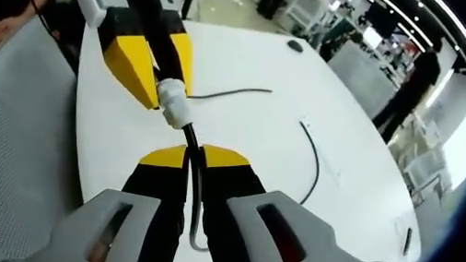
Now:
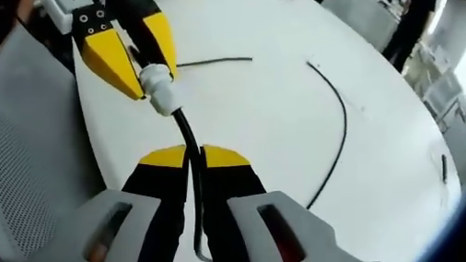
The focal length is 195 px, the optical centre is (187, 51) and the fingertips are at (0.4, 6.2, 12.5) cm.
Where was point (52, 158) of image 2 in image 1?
[38, 154]
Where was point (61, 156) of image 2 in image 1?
[48, 157]
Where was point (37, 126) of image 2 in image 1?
[31, 119]
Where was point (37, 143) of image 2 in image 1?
[28, 136]
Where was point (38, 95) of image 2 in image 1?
[38, 88]
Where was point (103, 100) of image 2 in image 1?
[99, 109]
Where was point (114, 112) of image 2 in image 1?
[107, 124]
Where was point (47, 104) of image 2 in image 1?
[45, 99]
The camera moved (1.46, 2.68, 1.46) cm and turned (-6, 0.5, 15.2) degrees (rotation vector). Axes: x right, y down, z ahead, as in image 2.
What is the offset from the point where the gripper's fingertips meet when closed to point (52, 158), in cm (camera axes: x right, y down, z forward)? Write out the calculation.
Same point in image 1: (38, 154)
Lens distortion: too large to triangulate
Estimated depth ≈ 19.8 cm
Right of the camera ≈ -19.6 cm
Down from the camera ≈ 15.4 cm
Offset = (right, down, depth) - fingertips = (-19.6, 15.4, 19.8) - (0.4, 6.2, 12.5) = (-20.0, 9.2, 7.3) cm
Would the fingertips close on that exact spot? no
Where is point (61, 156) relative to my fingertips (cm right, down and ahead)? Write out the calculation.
Same point in image 1: (48, 157)
Lens distortion: too large to triangulate
Estimated depth ≈ 21.6 cm
Right of the camera ≈ -19.1 cm
Down from the camera ≈ 15.8 cm
Offset = (right, down, depth) - fingertips = (-19.1, 15.8, 21.6) - (0.4, 6.2, 12.5) = (-19.5, 9.6, 9.1) cm
Would the fingertips close on that exact spot? no
